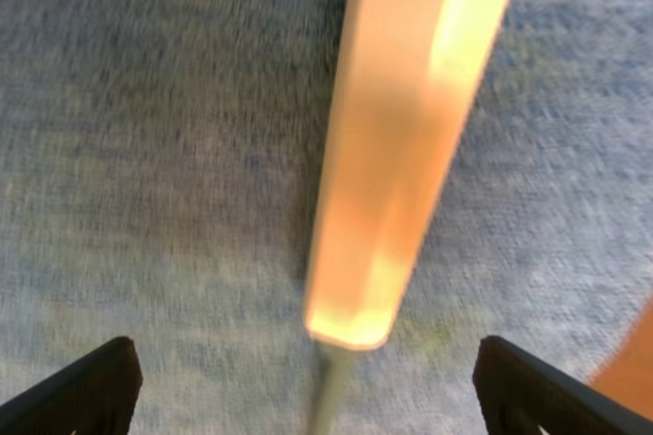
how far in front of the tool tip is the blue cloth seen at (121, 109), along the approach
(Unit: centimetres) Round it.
Roughly 5 centimetres

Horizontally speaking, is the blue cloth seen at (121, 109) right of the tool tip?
No

